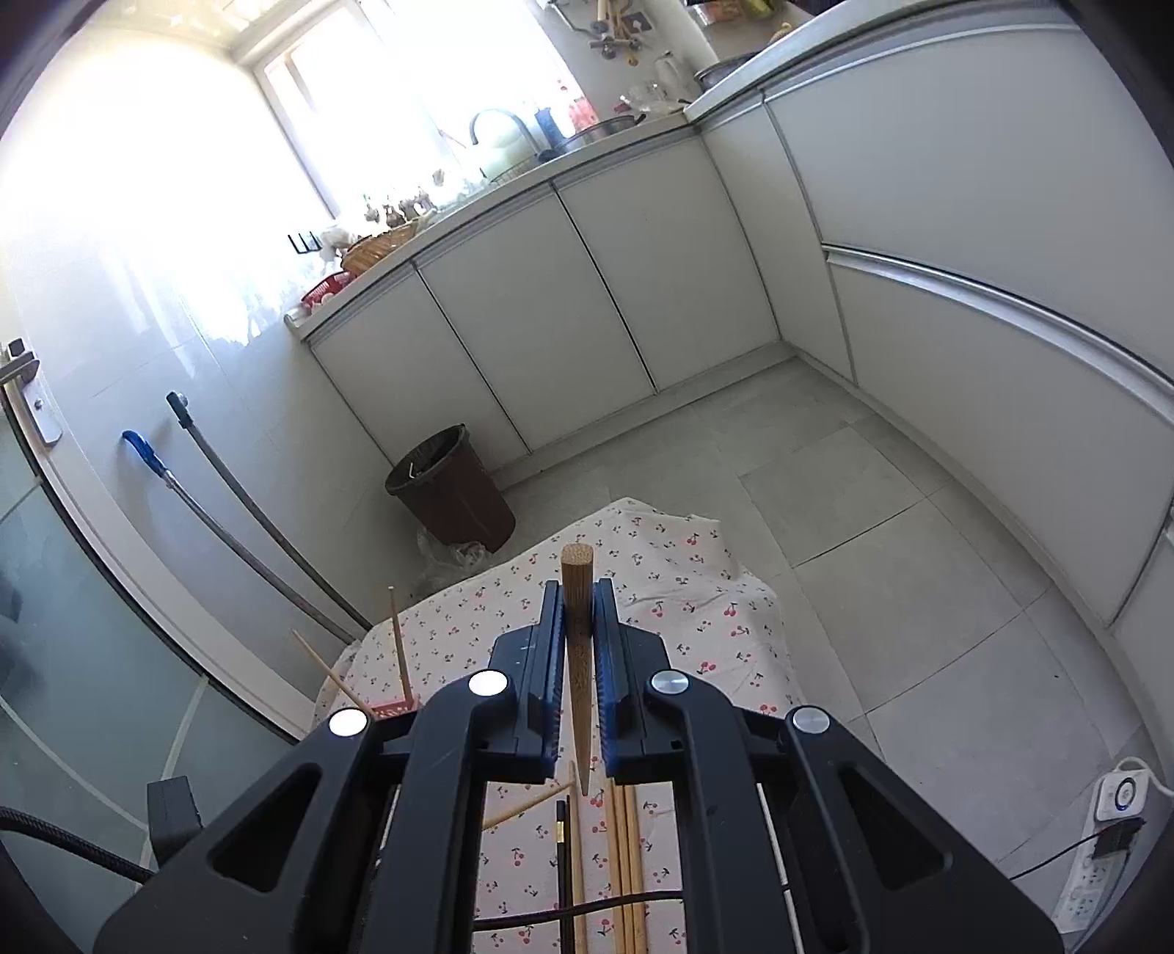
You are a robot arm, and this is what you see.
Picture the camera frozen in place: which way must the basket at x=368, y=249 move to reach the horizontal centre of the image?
Right.
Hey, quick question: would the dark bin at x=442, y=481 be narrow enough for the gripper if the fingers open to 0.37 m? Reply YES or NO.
YES.
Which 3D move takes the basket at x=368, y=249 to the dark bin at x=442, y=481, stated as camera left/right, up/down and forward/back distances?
Right 0.275 m, down 0.665 m, back 0.020 m.
